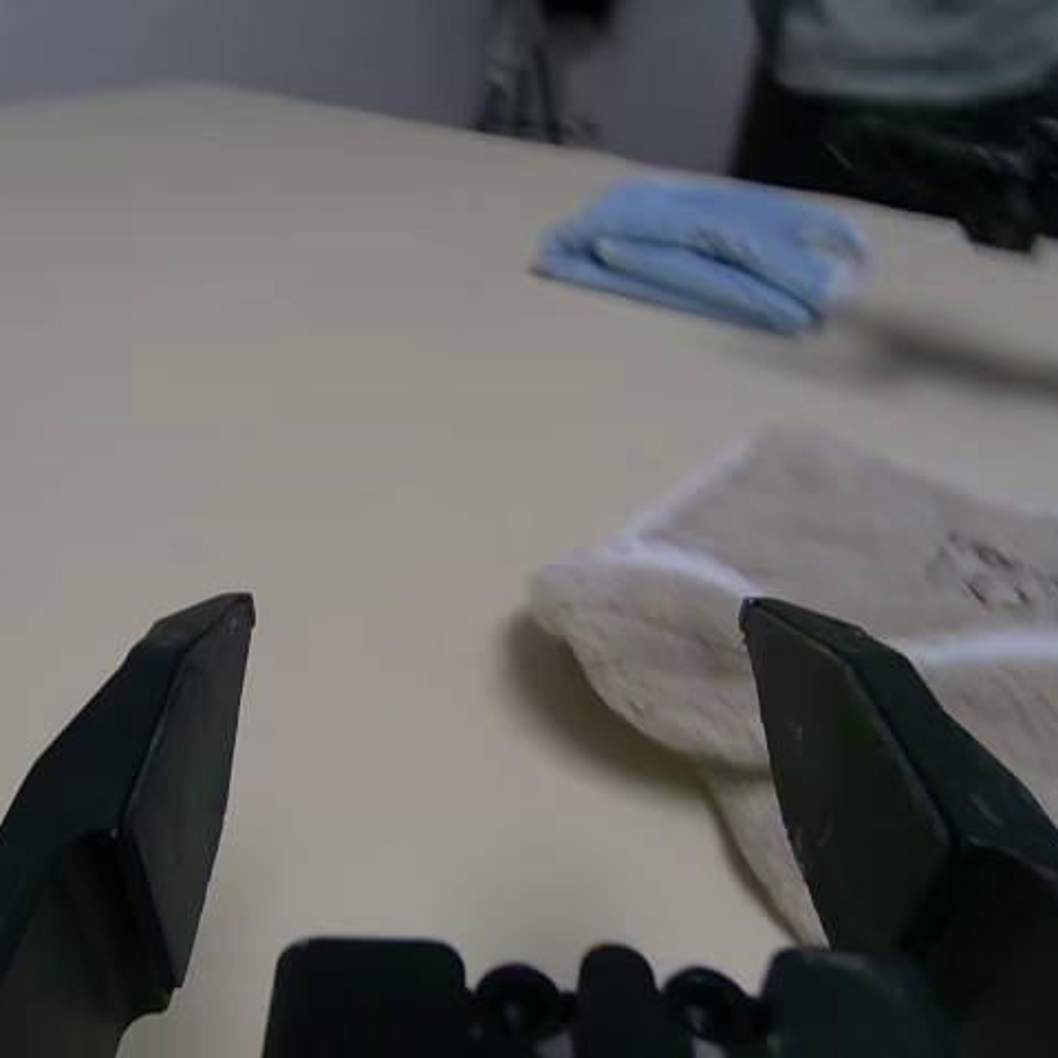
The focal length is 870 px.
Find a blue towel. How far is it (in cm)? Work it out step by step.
Location: (759, 258)
Endpoints: (581, 214), (851, 281)
Size in the image = sqrt((851 - 581)^2 + (281 - 214)^2) = 278 px
Actual size: about 16.1 cm
Depth = focal length * actual size / size in the image = 870 * 16.1 / 278 = 50.4 cm
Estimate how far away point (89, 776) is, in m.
0.079
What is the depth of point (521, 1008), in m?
0.062
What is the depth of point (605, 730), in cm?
23.2
